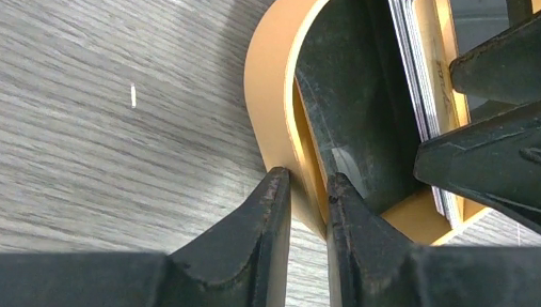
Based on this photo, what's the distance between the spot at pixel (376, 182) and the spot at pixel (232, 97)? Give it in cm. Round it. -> 6 cm
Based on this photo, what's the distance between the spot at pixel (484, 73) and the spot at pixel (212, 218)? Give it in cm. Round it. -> 12 cm
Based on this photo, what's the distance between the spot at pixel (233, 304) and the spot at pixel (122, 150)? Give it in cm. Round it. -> 11 cm
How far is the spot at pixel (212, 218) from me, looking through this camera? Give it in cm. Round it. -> 17 cm
